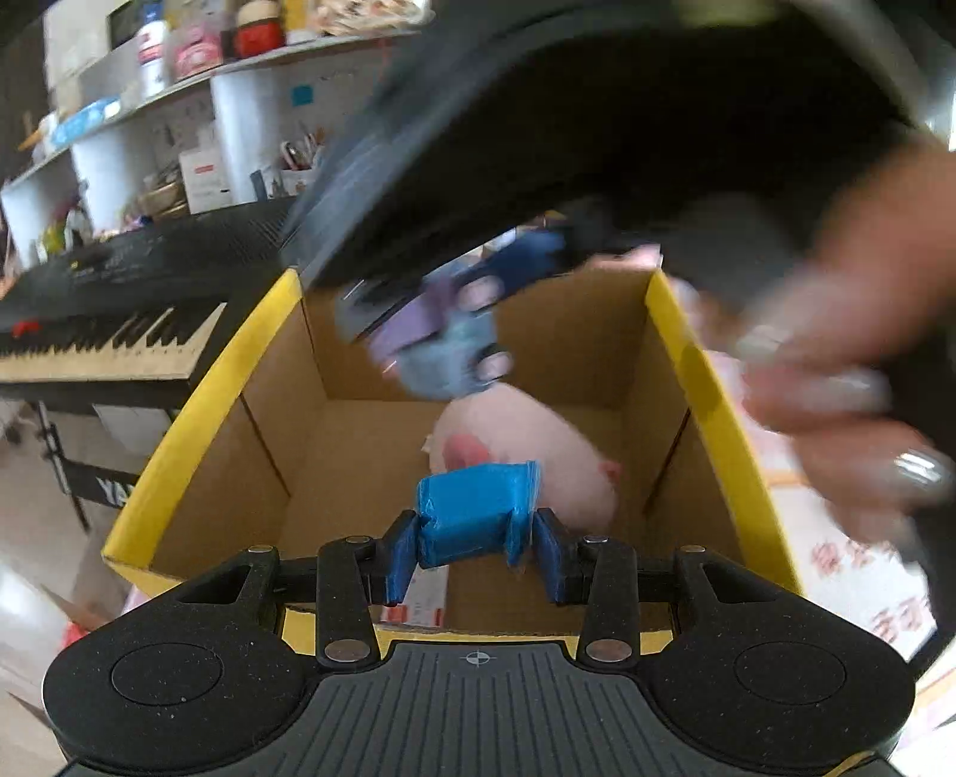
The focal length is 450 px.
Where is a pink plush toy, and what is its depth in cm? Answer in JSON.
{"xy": [499, 424], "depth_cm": 21.1}
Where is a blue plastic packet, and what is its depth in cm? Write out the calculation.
Position in the image: (476, 511)
Endpoints: (420, 516), (532, 513)
Span in pixels = √((532 − 420)² + (516 − 513)²) = 112 px
Physical span ≈ 3.4 cm
Depth = focal length × physical span / span in pixels = 450 × 3.4 / 112 = 13.7 cm
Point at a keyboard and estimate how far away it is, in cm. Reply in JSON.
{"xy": [127, 319], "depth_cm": 43.0}
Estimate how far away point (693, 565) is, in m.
0.08
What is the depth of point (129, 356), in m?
0.38
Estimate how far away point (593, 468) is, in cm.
22.2
